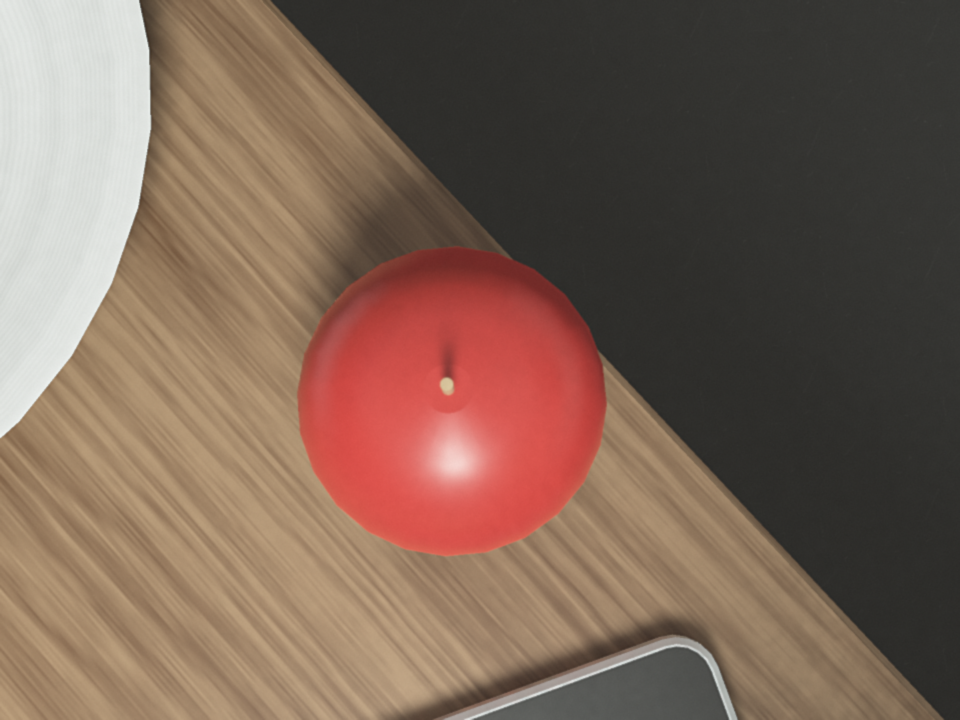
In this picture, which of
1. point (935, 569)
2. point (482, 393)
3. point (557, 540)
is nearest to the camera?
point (482, 393)

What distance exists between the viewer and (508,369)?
0.810ft

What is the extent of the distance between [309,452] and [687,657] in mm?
107

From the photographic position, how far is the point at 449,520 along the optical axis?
25.2 cm

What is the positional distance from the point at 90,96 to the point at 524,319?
5.15 inches

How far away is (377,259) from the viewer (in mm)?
314

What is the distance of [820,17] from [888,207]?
0.697ft

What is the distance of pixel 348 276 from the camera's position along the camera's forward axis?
1.028 feet

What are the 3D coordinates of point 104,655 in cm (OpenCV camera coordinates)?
(-9.5, 7.4, 30.3)

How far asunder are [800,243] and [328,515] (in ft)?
3.31

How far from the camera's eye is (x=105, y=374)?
311 mm

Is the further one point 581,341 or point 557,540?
point 557,540

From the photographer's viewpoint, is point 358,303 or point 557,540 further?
point 557,540

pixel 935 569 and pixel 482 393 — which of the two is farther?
pixel 935 569

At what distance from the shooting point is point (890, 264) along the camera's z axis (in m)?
1.23

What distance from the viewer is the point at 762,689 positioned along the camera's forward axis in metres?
0.30

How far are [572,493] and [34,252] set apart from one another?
0.15 m

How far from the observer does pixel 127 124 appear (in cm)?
29.5

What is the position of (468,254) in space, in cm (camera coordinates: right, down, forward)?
(-0.3, -2.3, 26.5)

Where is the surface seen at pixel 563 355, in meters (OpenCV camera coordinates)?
(0.018, -0.001, 0.254)

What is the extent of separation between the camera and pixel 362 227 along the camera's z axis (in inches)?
12.39

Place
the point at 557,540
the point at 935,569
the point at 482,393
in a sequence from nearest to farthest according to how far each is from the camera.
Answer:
the point at 482,393 → the point at 557,540 → the point at 935,569

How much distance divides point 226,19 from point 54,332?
9.6cm
